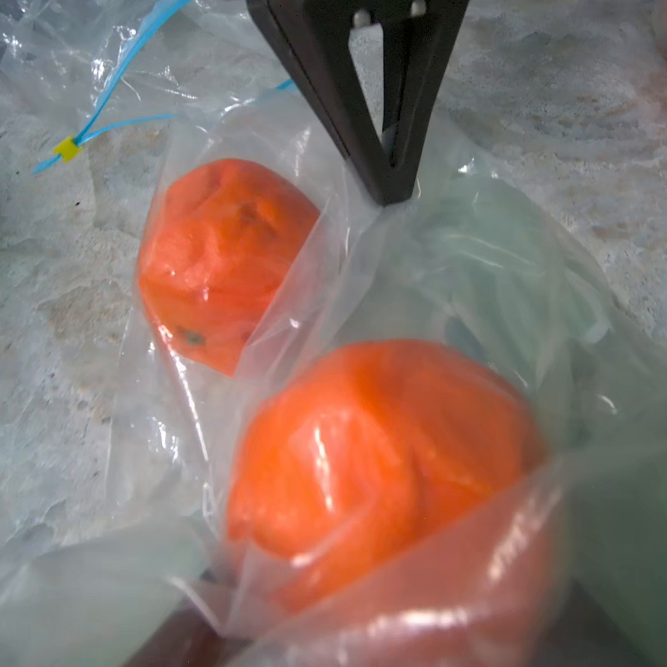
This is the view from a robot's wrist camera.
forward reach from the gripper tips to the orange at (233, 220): 8 cm
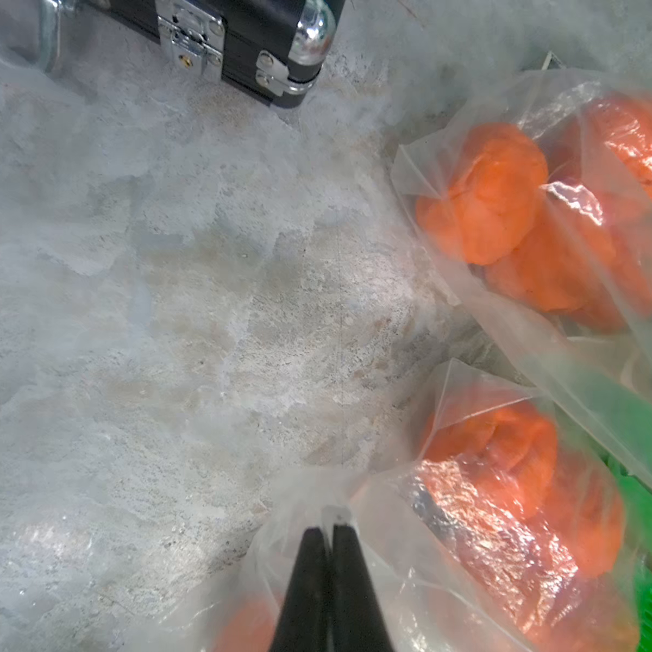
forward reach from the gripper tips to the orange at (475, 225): 12 cm
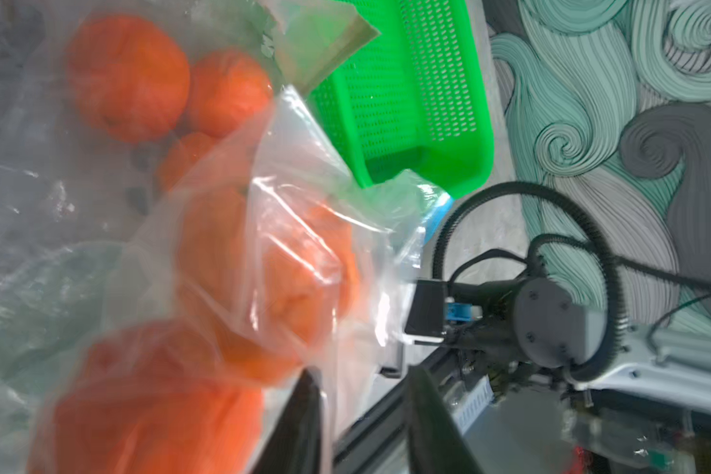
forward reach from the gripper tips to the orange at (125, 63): 16 cm
